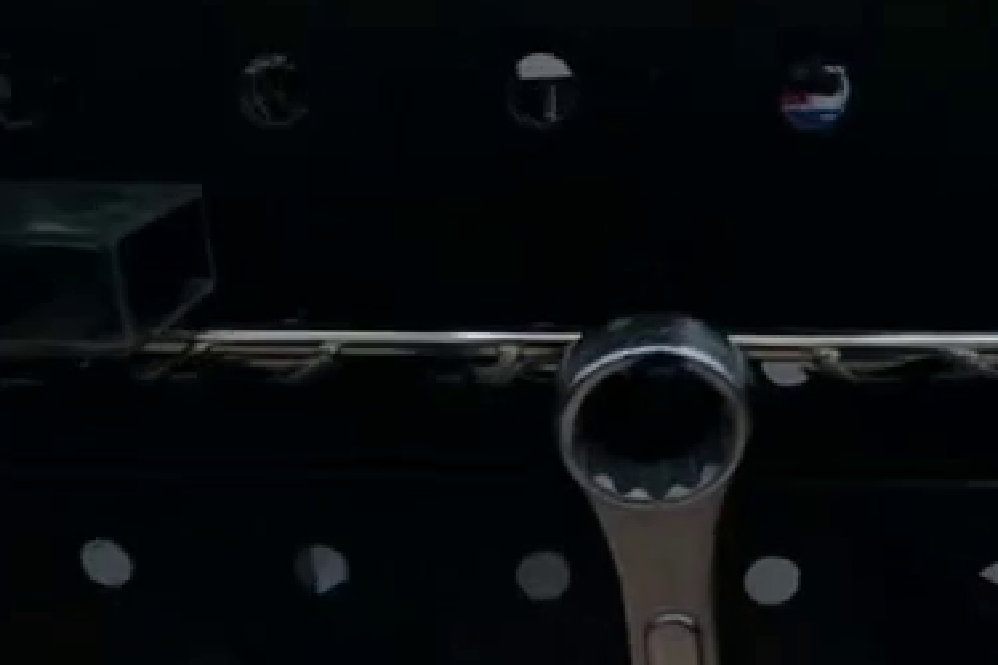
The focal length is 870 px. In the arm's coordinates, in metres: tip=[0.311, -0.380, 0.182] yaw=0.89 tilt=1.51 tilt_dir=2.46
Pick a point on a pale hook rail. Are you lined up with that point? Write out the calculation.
Pale hook rail: pixel (882, 341)
Going straight down, the gripper lands at: (655, 569)
Gap right in the image ≈ 0.026 m
Gap up in the image ≈ 0.000 m
Image right, in the arm's axes = (cos(yaw), sin(yaw)) = (cos(0.89), sin(0.89)) = (0.629, 0.777)
Image up, in the arm's axes = (-sin(yaw), cos(yaw)) = (-0.777, 0.629)
Move = gap right × image right + gap up × image up = 0.026 × (0.629, 0.777) + 0.000 × (-0.777, 0.629) = (0.016, 0.020) m
Target = tip + move = (0.311, -0.380) + (0.016, 0.020) = (0.327, -0.360) m
Distance to move = √(0.016² + 0.020²) = 0.026 m
Lined up (within 0.02 m)? 0.026 ≥ 0.02, so no
